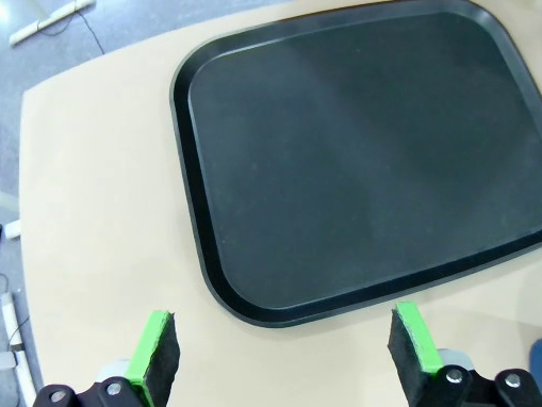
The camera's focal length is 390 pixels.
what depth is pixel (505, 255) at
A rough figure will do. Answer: 11 in
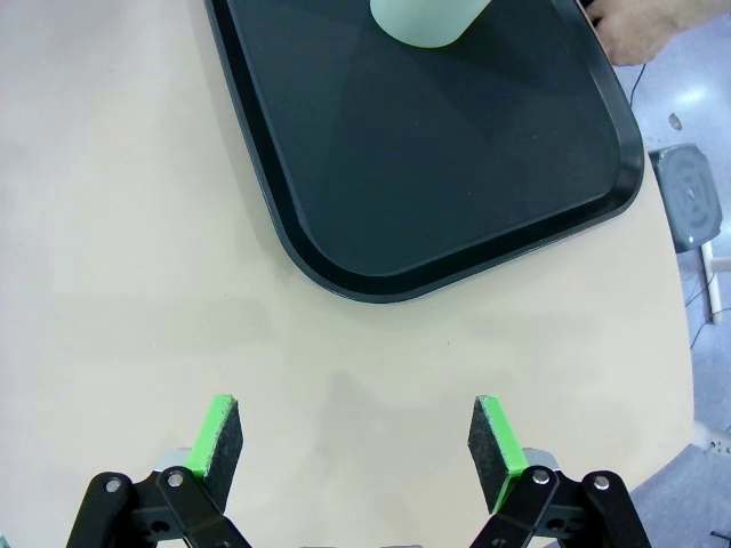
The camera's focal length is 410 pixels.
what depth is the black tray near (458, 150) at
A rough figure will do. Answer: 10 in
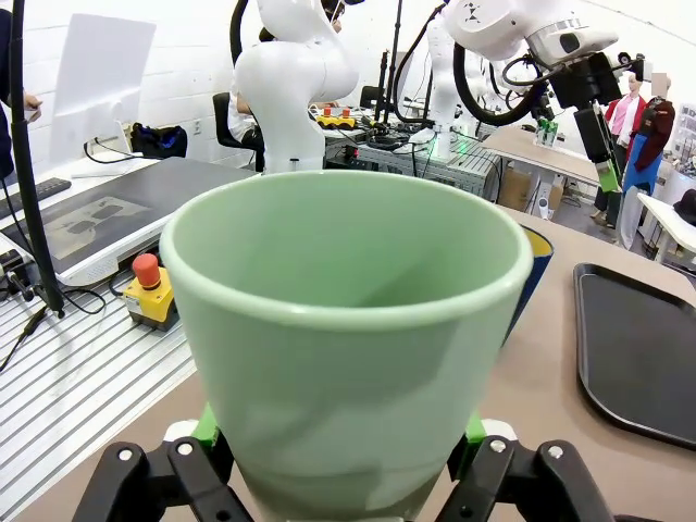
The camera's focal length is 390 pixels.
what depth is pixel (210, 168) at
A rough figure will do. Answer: 40 in
